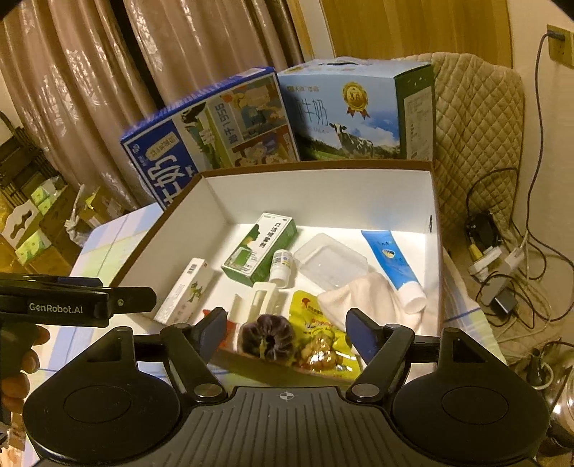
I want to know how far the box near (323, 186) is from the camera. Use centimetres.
34.8

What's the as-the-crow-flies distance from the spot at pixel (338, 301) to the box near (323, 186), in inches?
6.2

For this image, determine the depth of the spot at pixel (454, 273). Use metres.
0.294

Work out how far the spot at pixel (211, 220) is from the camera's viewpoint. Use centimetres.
44.1

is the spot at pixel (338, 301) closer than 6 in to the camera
No.

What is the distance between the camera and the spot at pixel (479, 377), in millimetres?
53

